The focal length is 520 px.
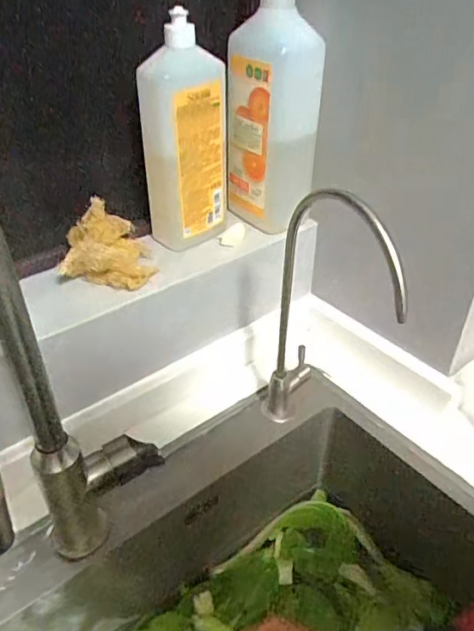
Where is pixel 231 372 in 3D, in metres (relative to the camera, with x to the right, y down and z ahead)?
(-0.007, 0.071, 0.648)

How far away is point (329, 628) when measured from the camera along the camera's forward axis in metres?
0.568

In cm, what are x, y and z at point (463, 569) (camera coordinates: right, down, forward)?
(22.9, 25.8, 53.4)

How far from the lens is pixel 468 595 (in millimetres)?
530

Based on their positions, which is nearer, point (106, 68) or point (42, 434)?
point (42, 434)

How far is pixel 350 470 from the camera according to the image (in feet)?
2.112

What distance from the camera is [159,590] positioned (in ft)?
1.905

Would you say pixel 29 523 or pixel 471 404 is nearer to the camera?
pixel 29 523

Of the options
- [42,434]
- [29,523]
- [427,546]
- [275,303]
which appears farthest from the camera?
[275,303]

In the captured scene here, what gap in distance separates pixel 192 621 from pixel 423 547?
0.865ft

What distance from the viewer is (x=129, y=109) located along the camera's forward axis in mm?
547

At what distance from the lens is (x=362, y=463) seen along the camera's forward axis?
2.030 ft

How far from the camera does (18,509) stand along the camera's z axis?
502 millimetres

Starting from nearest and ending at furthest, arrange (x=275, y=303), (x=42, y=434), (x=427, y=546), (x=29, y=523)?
(x=42, y=434), (x=29, y=523), (x=427, y=546), (x=275, y=303)

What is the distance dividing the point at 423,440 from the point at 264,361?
21.9cm

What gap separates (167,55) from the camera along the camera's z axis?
488mm

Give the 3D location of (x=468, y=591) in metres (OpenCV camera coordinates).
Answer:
(0.233, 0.278, 0.530)

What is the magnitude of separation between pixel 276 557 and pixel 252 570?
0.034 meters

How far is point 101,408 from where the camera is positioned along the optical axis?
56.3cm

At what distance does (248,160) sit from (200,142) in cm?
7.9

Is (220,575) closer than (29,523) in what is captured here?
No

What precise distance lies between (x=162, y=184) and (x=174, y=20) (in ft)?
0.515

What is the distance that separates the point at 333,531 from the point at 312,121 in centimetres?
48.9
